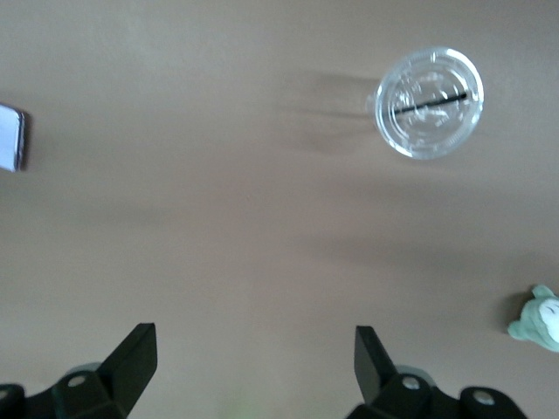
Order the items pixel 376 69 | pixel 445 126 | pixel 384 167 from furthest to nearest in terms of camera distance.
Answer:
1. pixel 384 167
2. pixel 376 69
3. pixel 445 126

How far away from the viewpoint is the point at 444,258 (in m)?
0.506

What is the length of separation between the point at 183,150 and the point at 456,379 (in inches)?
22.78

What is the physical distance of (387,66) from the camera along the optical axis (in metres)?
0.431

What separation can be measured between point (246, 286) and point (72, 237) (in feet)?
0.911

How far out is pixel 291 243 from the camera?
0.507 m

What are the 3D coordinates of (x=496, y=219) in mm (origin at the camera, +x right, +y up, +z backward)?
(311, -13, -486)

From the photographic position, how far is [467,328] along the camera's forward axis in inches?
21.26

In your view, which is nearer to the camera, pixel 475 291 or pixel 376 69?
pixel 376 69

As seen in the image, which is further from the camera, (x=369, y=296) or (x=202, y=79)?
(x=369, y=296)

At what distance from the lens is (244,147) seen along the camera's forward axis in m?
0.467

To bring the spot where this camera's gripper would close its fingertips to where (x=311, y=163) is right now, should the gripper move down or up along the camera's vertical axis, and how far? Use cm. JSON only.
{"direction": "up", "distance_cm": 12.5}

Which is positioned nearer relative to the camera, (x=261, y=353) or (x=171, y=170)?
(x=171, y=170)

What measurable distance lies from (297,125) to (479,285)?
1.217ft

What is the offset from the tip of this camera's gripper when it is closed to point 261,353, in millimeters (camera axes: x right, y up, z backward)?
(-23, -181, -403)

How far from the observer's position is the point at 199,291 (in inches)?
21.09

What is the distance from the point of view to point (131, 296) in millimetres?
542

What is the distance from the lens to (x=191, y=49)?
432mm

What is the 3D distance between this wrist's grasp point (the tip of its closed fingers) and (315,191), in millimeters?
336

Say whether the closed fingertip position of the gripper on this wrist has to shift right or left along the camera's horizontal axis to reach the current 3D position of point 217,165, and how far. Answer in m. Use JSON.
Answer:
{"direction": "left", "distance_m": 0.080}

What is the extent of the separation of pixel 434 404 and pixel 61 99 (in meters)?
0.539

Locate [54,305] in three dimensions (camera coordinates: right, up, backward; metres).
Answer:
(-0.375, -0.157, -0.553)

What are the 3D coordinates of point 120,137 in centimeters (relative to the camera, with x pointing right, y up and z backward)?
(-22.4, 10.2, -46.9)

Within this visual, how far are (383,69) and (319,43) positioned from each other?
0.088 m

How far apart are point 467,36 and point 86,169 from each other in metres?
0.541

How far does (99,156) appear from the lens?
478 millimetres

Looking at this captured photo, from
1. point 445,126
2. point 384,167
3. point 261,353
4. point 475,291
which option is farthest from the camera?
point 261,353
